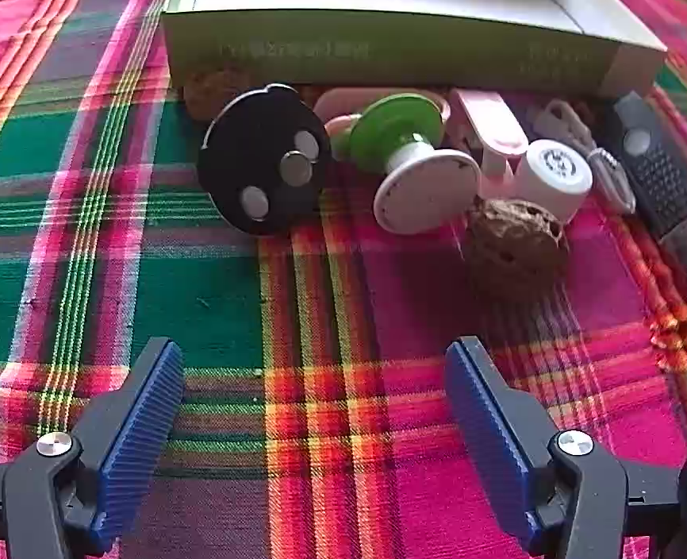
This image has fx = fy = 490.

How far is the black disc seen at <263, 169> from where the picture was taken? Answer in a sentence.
The distance between the lens and the black disc seen at <263, 169> is 0.139 metres.
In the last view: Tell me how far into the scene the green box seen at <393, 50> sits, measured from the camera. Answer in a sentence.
The image puts the green box seen at <393, 50> at a depth of 0.181 metres.
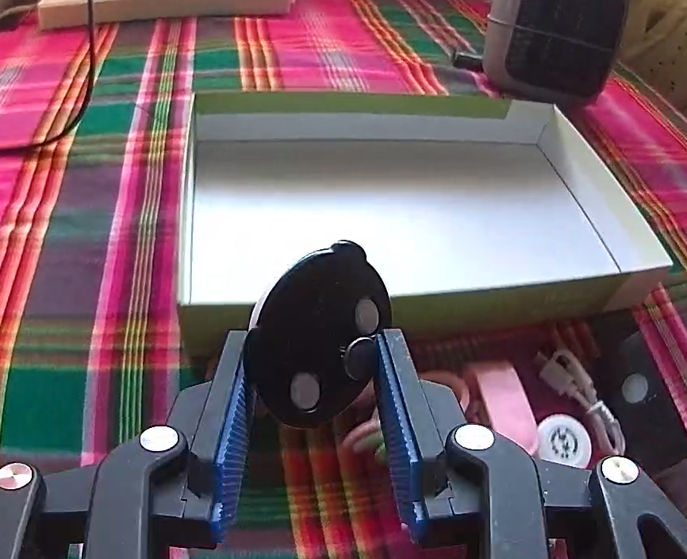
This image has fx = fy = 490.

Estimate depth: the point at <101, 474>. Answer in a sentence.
The point at <101, 474> sits 0.066 metres from the camera.
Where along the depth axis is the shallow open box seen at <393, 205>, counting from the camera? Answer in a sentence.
The camera's distance to the shallow open box seen at <393, 205> comes out to 0.266 metres.
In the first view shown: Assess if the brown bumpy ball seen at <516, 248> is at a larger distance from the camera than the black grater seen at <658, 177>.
No
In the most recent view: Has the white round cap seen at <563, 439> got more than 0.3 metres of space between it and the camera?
No
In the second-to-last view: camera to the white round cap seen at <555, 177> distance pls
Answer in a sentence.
The distance from the camera to the white round cap seen at <555, 177> is 0.152 metres.
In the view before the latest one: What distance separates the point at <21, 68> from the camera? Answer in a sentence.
Looking through the camera, the point at <21, 68> is about 0.191 metres away.
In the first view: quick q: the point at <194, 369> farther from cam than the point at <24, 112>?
No
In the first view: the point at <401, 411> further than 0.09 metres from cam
Yes
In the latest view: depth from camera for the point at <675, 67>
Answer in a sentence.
The z-distance from the camera to the point at <675, 67> is 0.645 metres.
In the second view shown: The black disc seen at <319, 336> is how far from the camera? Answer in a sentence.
The range from the camera to the black disc seen at <319, 336> is 0.116 metres.
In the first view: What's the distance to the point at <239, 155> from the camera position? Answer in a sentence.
The depth of the point at <239, 155> is 0.135 metres.
